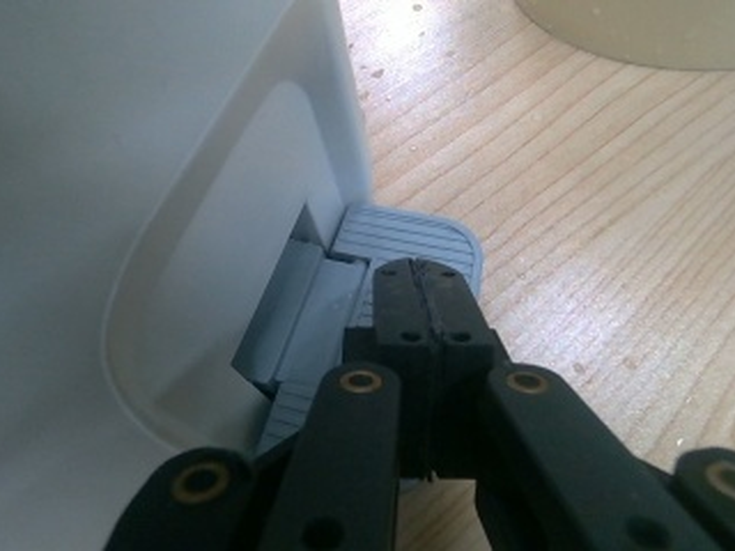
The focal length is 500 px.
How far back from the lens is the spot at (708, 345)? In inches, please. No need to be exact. The camera is 4 inches from the spot at (708, 345).
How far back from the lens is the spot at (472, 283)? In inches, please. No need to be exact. The camera is 5 inches from the spot at (472, 283).
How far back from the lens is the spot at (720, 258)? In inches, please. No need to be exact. The camera is 5 inches from the spot at (720, 258).
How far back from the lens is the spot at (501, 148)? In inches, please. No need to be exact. The camera is 6 inches from the spot at (501, 148).
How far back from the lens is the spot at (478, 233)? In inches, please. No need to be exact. The camera is 5 inches from the spot at (478, 233).
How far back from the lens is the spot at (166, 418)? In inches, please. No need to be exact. The camera is 3 inches from the spot at (166, 418).
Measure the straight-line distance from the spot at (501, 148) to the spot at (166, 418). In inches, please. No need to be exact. About 5 inches, straight-line.
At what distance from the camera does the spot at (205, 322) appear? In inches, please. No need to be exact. Approximately 3 inches.
